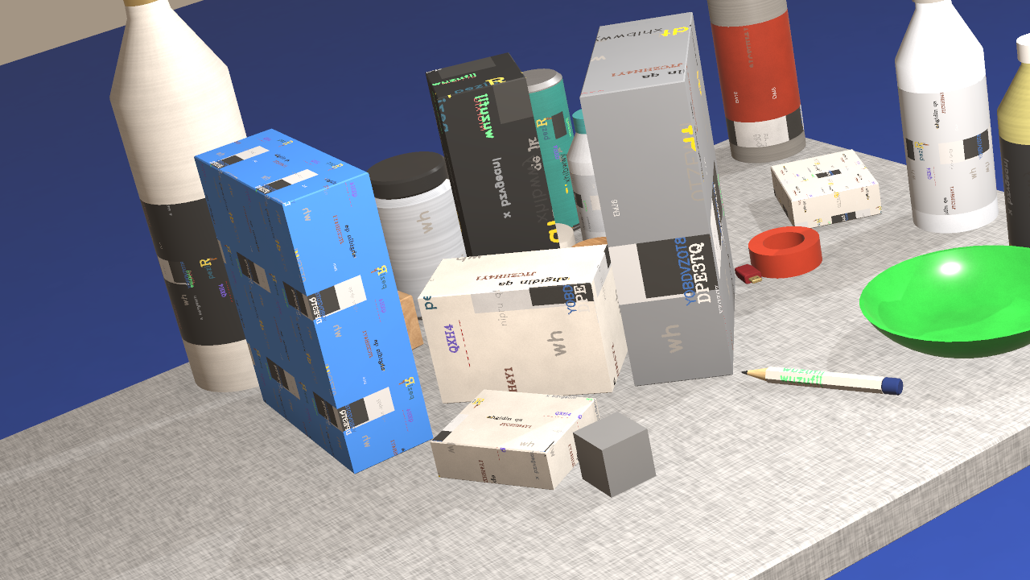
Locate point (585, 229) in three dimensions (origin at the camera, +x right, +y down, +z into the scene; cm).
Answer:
(5.8, -5.0, 144.8)

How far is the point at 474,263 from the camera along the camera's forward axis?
1246mm

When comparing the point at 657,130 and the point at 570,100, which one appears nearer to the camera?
the point at 657,130

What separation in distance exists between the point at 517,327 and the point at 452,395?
0.076m

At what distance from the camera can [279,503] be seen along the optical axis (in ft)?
3.800

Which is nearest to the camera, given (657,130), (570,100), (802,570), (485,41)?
(802,570)

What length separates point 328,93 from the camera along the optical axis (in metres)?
4.532

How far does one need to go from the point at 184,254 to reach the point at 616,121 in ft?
1.168

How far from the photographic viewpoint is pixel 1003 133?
4.022 ft

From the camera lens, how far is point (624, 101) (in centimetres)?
112.4

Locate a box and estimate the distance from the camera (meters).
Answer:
(525, 323), 1.199 meters

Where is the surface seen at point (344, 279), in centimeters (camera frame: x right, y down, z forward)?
(-11.0, -0.7, 113.2)

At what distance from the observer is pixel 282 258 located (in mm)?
1137

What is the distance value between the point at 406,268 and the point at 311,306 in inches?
9.54

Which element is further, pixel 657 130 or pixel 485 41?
pixel 485 41

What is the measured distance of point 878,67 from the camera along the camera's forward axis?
12.645ft

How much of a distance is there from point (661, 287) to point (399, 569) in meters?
0.267

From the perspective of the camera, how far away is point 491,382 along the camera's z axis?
122.6cm
